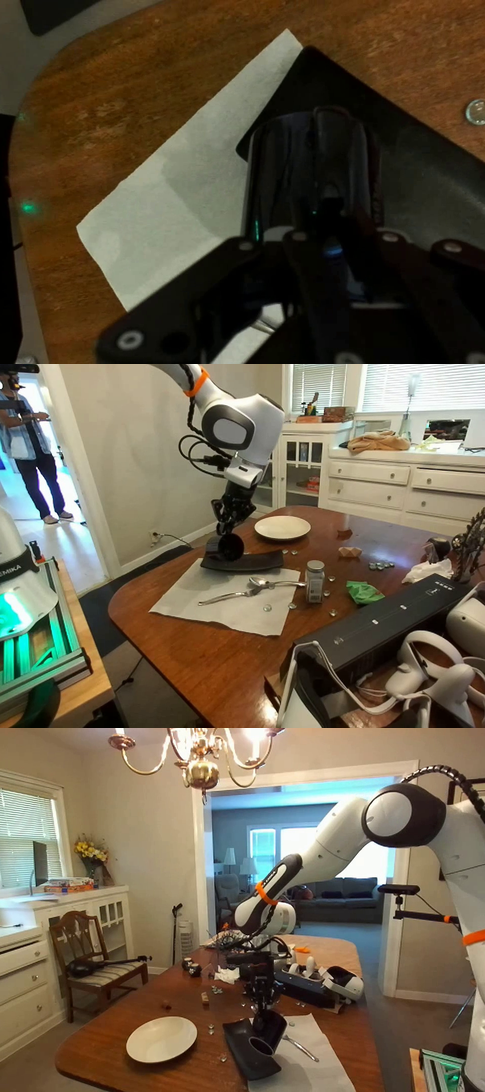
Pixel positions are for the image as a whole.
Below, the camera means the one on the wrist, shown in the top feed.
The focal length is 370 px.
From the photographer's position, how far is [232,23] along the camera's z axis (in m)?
0.329

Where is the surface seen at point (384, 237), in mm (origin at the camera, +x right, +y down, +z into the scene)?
(50, 19, 127)

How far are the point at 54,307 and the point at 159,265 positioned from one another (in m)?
0.133

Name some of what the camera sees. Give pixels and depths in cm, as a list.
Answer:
- mug (278, 167): 16.5 cm
- tray (443, 186): 26.2 cm

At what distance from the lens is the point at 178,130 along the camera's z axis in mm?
349

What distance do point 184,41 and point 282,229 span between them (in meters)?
0.253

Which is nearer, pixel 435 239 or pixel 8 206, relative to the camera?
pixel 435 239

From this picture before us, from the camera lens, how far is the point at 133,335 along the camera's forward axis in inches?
3.33

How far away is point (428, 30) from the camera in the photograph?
0.932 feet

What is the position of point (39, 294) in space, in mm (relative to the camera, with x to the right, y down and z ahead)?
(-216, 120, 401)

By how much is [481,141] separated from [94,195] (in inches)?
13.70

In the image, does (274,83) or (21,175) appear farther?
(21,175)

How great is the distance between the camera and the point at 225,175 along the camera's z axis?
0.337 metres

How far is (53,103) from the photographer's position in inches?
15.23

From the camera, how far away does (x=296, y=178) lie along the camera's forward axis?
0.520 feet

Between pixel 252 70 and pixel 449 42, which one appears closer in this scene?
pixel 449 42

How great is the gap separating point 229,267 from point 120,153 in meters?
0.288

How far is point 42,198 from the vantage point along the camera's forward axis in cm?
39.6
